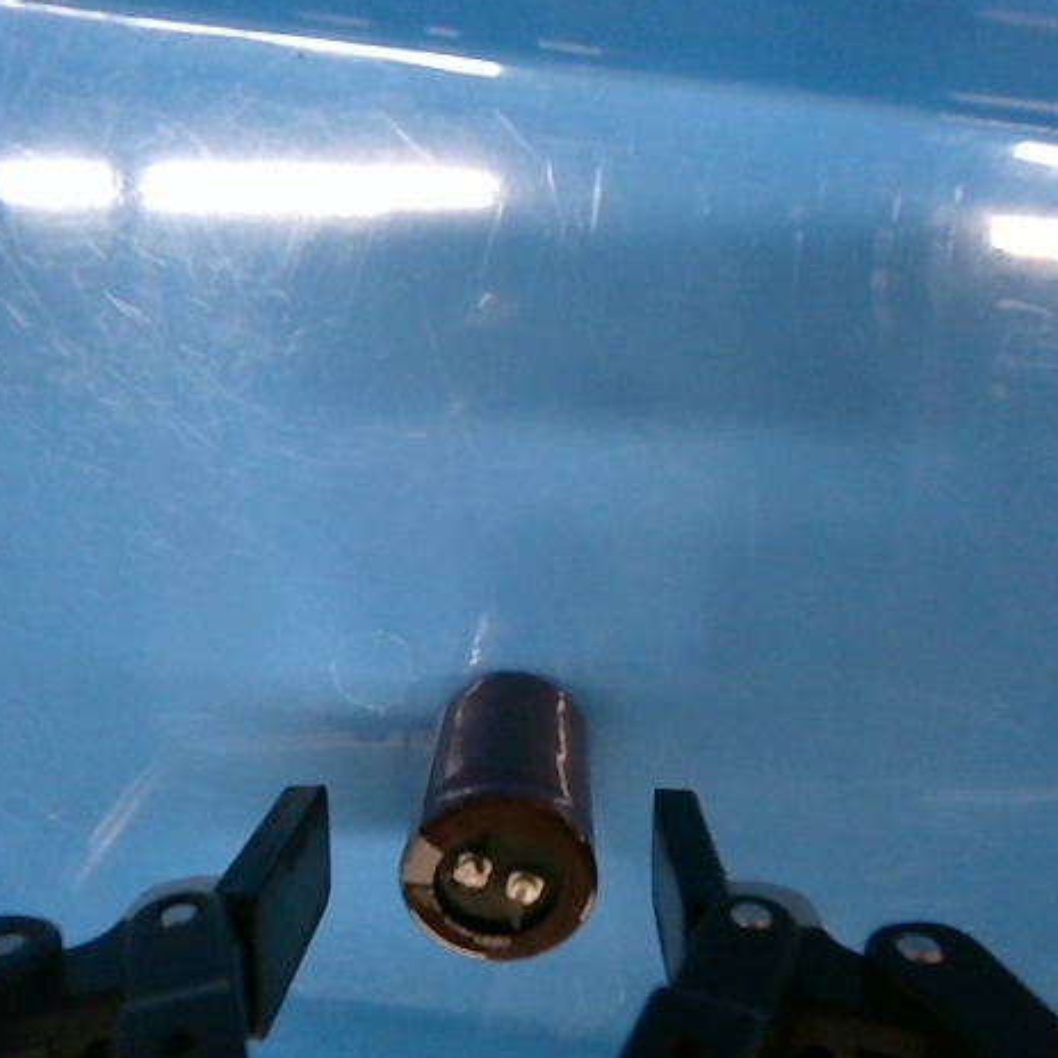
- What would you say the width of the small black cylindrical capacitor is?
- 2.6 cm
- The small black cylindrical capacitor length?
- 4.9 cm
- Camera distance of the small black cylindrical capacitor?
- 13.2 cm
